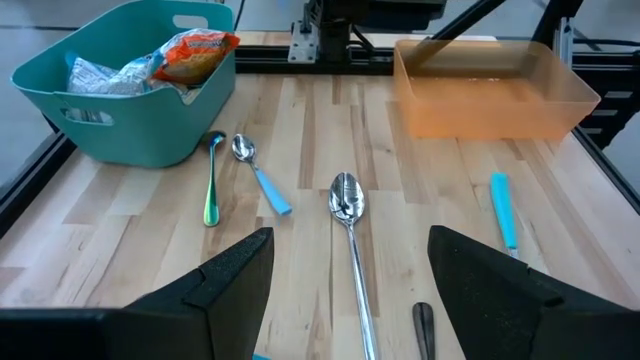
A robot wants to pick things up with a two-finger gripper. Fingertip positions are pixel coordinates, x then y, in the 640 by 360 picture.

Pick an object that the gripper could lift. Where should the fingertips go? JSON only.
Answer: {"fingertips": [[258, 202], [285, 190]]}

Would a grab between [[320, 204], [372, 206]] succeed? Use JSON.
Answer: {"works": true}

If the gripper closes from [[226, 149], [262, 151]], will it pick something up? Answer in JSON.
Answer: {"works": true}

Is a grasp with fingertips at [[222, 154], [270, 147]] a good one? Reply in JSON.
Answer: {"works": false, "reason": "blocked"}

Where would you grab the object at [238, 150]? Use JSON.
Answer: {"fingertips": [[226, 149], [262, 151]]}

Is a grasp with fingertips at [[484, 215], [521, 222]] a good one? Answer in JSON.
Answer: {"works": true}

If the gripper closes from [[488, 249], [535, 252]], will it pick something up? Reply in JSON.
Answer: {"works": false, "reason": "off_balance"}

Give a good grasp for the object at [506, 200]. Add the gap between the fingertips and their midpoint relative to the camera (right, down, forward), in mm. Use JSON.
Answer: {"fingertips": [[485, 209], [518, 215]], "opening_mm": 37, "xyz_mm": [207, 35, 374]}

